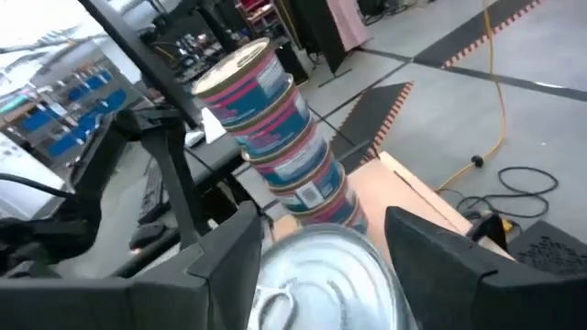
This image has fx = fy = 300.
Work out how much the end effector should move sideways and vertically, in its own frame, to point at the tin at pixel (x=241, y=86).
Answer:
It's 6 centimetres left and 3 centimetres up in the gripper's frame.
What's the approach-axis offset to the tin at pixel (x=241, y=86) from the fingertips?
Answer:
16 centimetres more.
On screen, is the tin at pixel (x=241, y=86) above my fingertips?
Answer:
Yes.
